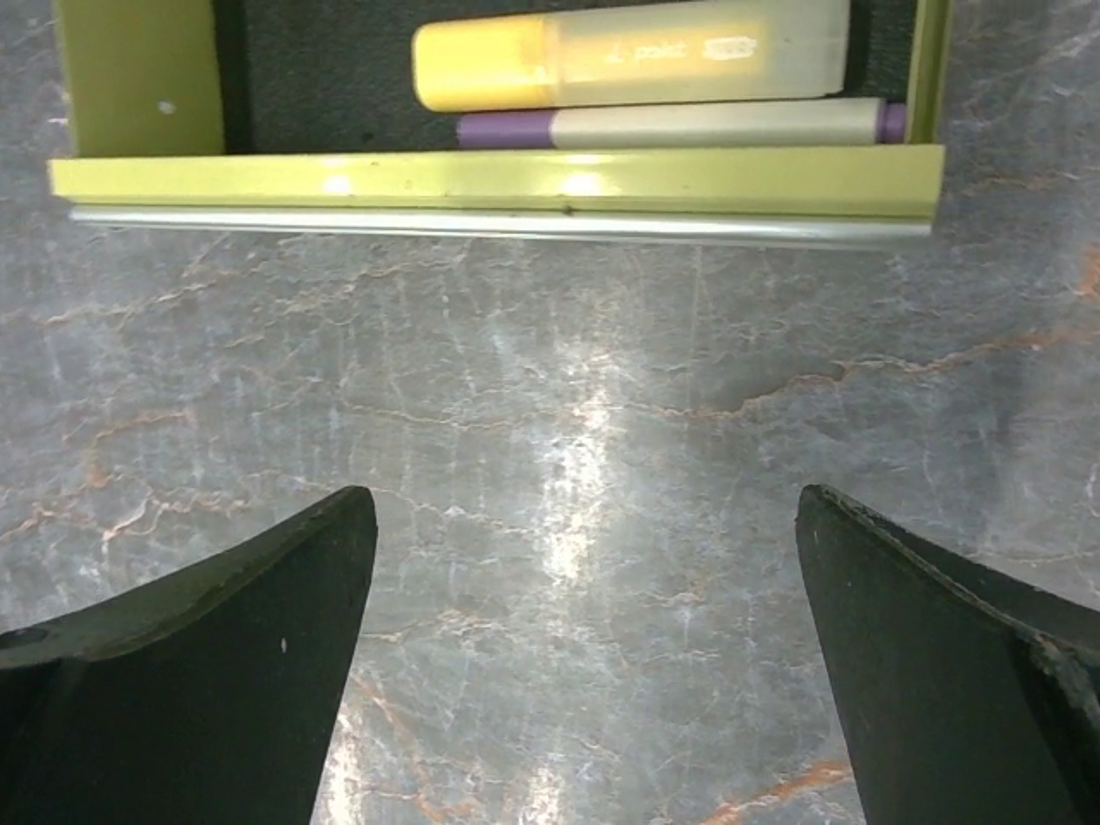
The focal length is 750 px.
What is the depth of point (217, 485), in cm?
30.4
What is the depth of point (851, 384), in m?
0.209
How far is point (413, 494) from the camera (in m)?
0.268
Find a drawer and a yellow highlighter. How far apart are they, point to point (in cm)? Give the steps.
Drawer: at (255, 128), depth ≈ 25.7 cm
Yellow highlighter: at (710, 50), depth ≈ 18.4 cm
Difference across the image ≈ 14.7 cm
Depth difference = 25.7 - 18.4 = 7.3 cm
Total distance = √(difference across the image² + depth difference²) = √(14.7² + 7.3²) = 16.4 cm
